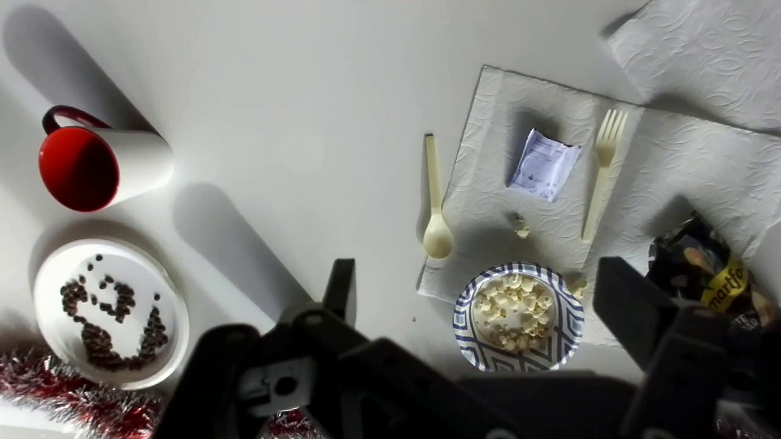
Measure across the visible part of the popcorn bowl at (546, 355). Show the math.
Physical span: about 14.7 cm
Opposite edges: (453, 317), (583, 317)
Span in the image = 583 - 453 = 130 px
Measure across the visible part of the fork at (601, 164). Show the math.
Physical span: about 14.7 cm
Opposite edges: (581, 239), (616, 110)
Span in the image = sqrt((616 - 581)^2 + (239 - 110)^2) = 134 px
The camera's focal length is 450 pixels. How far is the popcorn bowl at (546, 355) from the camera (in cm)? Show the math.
Depth = focal length * physical span / span in the image = 450 * 14.7 / 130 = 50.9 cm
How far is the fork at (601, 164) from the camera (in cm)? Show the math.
Depth = focal length * physical span / span in the image = 450 * 14.7 / 134 = 49.4 cm
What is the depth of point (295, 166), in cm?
54.6
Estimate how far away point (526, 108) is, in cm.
49.5
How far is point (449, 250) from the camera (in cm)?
54.2
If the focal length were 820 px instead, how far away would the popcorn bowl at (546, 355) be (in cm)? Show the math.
Depth = focal length * physical span / span in the image = 820 * 14.7 / 130 = 92.7 cm
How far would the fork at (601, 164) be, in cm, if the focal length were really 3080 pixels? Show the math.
Depth = focal length * physical span / span in the image = 3080 * 14.7 / 134 = 337.9 cm
